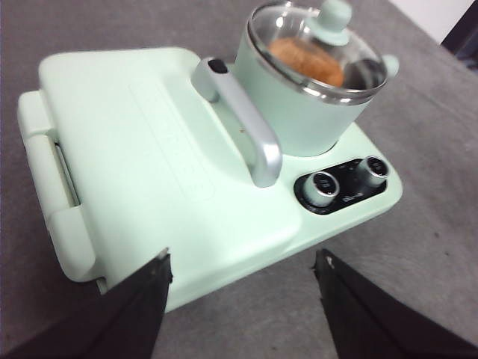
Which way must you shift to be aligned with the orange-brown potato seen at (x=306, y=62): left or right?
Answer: right
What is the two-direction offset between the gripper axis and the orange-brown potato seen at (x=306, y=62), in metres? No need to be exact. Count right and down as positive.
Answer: [0.06, -0.06]
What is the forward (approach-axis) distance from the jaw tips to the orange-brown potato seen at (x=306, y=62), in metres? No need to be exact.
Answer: 0.27
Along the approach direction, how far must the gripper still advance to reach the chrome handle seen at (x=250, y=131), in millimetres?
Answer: 182
